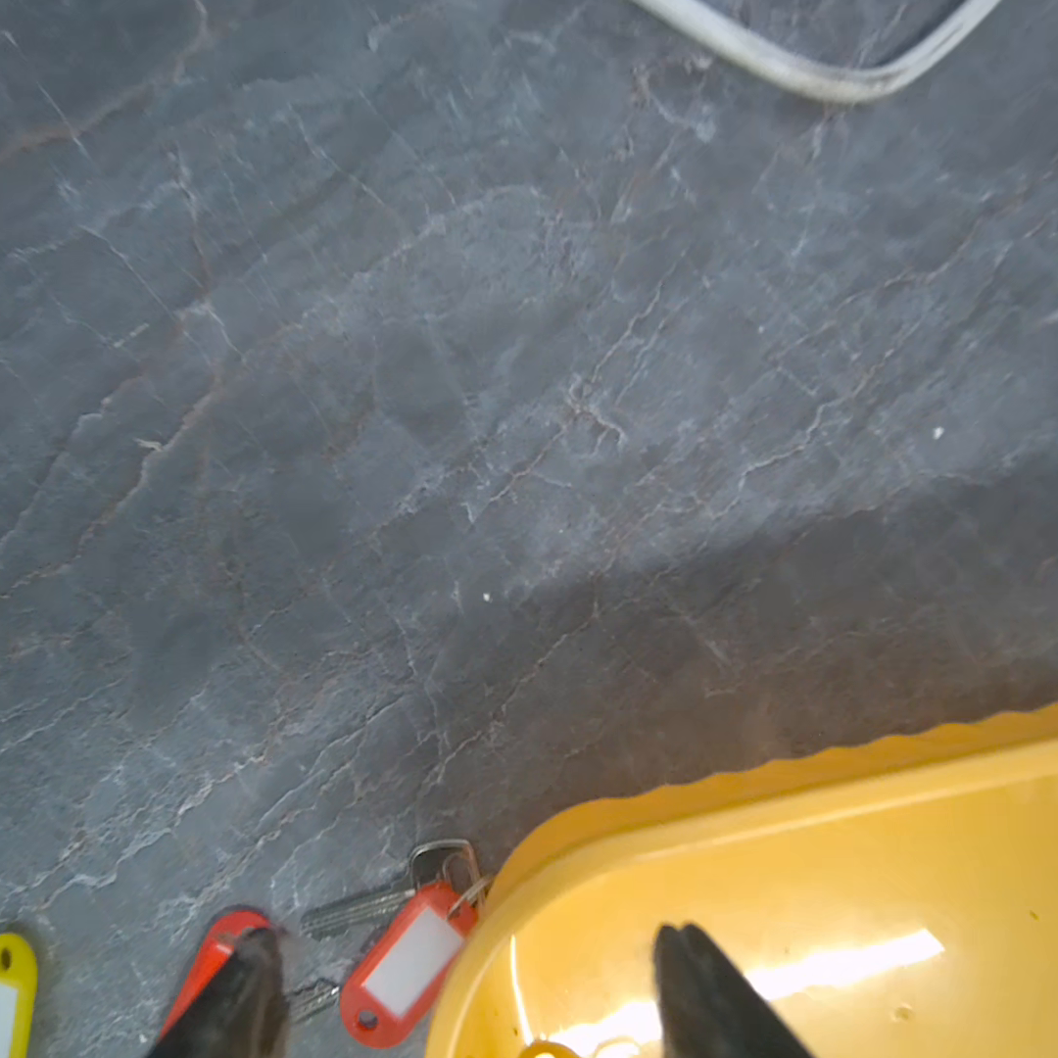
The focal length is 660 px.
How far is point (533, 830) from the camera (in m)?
0.189
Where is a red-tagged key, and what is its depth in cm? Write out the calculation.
Pixel: (389, 995)
Endpoints: (355, 1038), (458, 904)
Size in pixels = sqrt((458 - 355)^2 + (1038 - 904)^2) = 169 px
True size ≈ 4.7 cm
Distance = focal length * true size / size in pixels = 660 * 4.7 / 169 = 18.4 cm
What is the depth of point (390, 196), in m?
0.194
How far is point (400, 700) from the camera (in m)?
0.190
